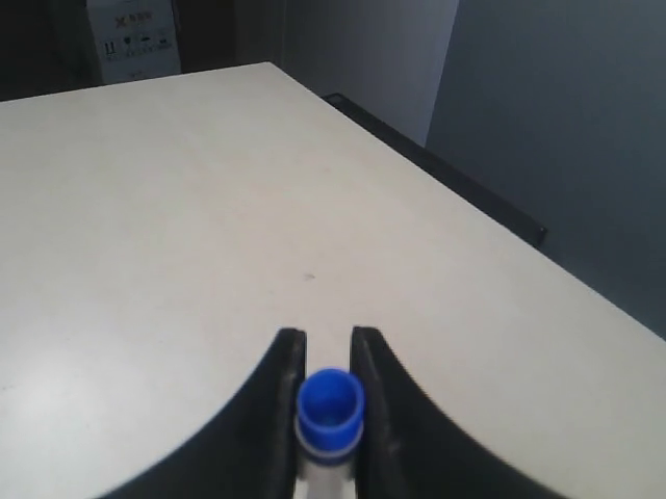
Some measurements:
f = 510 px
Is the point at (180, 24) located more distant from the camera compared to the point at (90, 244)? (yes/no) yes
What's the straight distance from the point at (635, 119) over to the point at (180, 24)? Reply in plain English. Looks like 119.1 centimetres.
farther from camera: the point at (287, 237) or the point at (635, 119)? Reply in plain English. That would be the point at (635, 119).
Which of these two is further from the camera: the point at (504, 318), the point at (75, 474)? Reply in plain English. My answer is the point at (504, 318).
